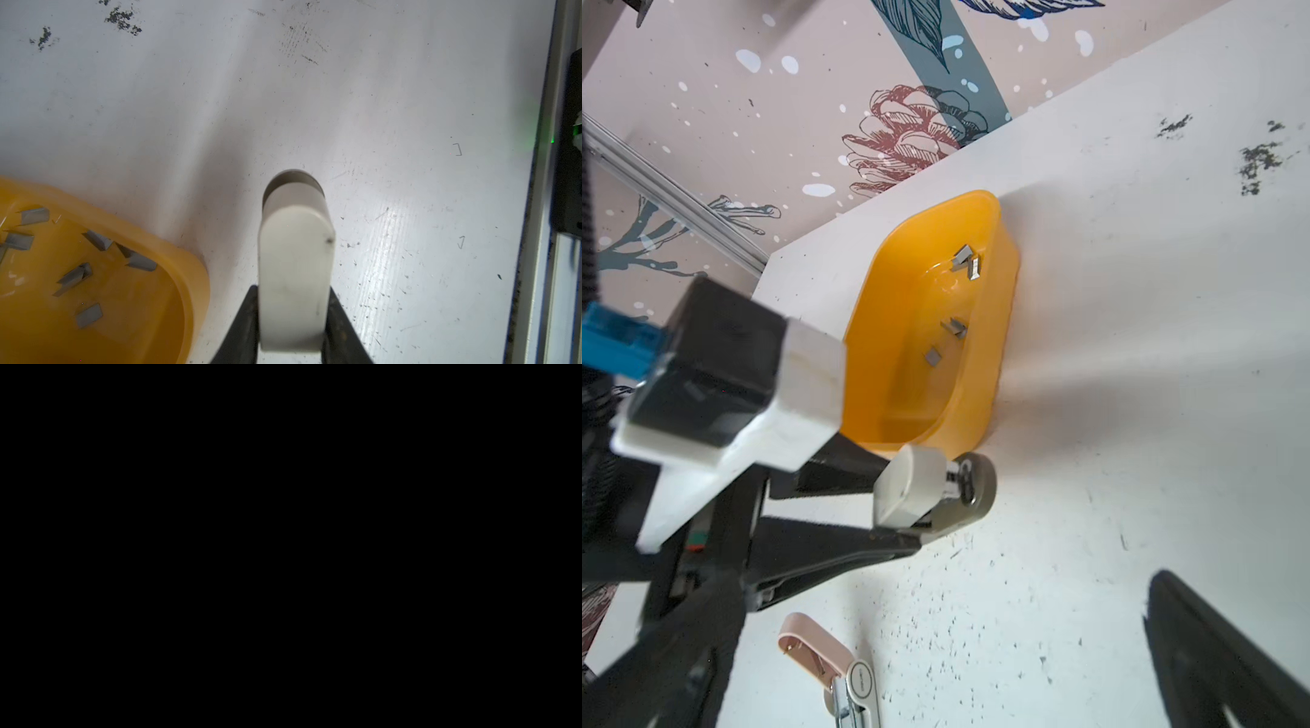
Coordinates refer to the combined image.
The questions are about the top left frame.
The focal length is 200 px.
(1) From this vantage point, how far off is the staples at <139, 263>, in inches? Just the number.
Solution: 7.7
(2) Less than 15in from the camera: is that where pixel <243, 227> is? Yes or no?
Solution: yes
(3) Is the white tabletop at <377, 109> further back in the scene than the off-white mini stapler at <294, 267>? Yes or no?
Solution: yes
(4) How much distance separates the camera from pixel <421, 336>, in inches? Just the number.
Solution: 7.5
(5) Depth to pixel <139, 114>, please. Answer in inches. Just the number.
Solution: 8.9
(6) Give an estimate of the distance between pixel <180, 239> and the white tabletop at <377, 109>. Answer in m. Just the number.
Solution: 0.244
